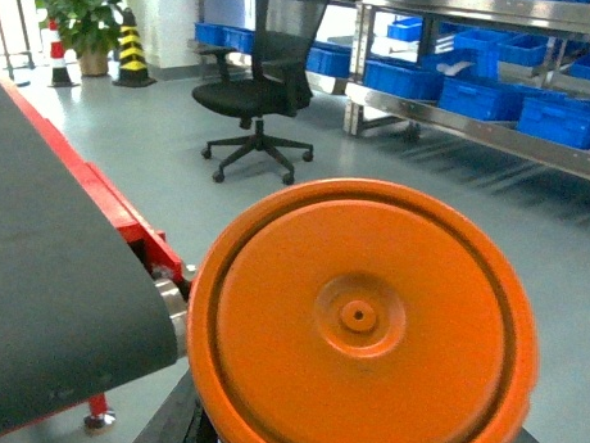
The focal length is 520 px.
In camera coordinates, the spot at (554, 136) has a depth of 242.9 cm.
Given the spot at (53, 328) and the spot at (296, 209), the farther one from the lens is the spot at (53, 328).
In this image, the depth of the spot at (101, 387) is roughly 44.8 cm.
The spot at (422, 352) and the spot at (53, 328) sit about 44.2 cm from each other.
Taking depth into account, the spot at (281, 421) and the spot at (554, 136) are 267.4 cm apart.
